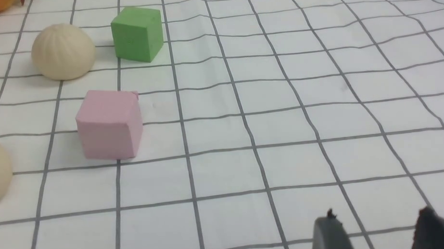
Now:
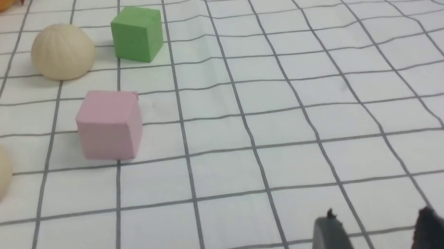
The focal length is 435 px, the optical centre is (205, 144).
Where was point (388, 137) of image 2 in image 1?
[389, 137]
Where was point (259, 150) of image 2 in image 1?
[259, 150]
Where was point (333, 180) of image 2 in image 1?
[332, 180]
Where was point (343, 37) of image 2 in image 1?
[343, 37]
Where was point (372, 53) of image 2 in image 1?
[372, 52]
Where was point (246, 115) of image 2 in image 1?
[246, 115]
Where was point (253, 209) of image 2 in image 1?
[253, 209]
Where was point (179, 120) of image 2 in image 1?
[179, 119]
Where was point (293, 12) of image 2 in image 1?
[293, 11]
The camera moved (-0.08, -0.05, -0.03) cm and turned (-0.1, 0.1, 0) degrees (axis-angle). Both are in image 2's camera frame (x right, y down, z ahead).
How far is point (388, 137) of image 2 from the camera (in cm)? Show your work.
In image 1: (389, 137)
Lens distortion: small
Without the rotation = (389, 137) rotated by (0.1, -0.1, 0) degrees = (388, 136)
Disparity in y = 136 - 137 = -1 px, too small to triangulate
Estimated depth ≈ 31.5 cm
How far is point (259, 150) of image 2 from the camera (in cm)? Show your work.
In image 1: (259, 150)
Lens distortion: small
Without the rotation = (259, 150) rotated by (0.1, -0.1, 0) degrees = (258, 149)
Disparity in x = 258 - 259 = -1 px, too small to triangulate
Estimated depth ≈ 30.9 cm
